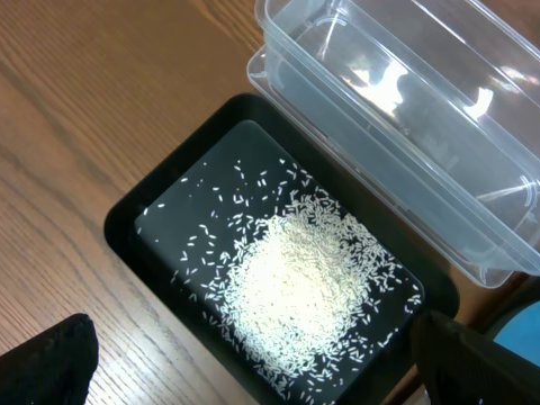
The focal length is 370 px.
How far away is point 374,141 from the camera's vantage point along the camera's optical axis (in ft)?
0.953

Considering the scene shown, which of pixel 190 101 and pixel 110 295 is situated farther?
pixel 190 101

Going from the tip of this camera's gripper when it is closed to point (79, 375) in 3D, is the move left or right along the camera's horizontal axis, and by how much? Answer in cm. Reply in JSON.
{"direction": "left", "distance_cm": 4.0}

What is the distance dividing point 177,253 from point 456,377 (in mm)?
288

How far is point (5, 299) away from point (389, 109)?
0.407m

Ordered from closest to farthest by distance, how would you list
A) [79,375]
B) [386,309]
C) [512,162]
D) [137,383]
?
[79,375] → [137,383] → [386,309] → [512,162]

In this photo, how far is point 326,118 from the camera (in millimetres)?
328

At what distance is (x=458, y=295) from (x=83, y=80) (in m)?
0.418

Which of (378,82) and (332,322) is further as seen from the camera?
(378,82)

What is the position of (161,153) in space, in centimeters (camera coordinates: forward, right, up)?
(34.9, -10.5, 4.7)

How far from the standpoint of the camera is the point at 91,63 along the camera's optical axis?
35.9 cm

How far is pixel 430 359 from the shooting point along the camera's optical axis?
0.281ft

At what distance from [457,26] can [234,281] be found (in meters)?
0.292

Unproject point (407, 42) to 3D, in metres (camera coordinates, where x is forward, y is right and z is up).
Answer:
(0.367, 0.136, 0.159)

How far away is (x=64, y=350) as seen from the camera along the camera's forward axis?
7.8 cm

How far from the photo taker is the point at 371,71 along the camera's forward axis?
0.378 m

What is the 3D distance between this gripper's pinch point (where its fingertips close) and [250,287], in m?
0.245

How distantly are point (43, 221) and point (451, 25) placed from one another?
0.403 m

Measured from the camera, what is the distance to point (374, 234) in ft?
1.162

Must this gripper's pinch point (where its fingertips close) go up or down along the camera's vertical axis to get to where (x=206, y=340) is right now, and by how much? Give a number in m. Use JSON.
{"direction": "down", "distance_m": 0.090}

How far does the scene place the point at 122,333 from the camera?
12.56 inches

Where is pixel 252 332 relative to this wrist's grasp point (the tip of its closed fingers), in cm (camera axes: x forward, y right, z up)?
(23.5, -1.1, -8.4)

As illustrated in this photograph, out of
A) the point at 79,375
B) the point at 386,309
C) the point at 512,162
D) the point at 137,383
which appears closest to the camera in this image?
the point at 79,375

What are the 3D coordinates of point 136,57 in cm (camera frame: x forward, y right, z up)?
(36.4, -13.6, 14.7)

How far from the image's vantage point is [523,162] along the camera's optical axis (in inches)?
14.69

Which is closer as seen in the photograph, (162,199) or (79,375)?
(79,375)

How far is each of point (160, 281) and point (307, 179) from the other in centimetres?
16.8
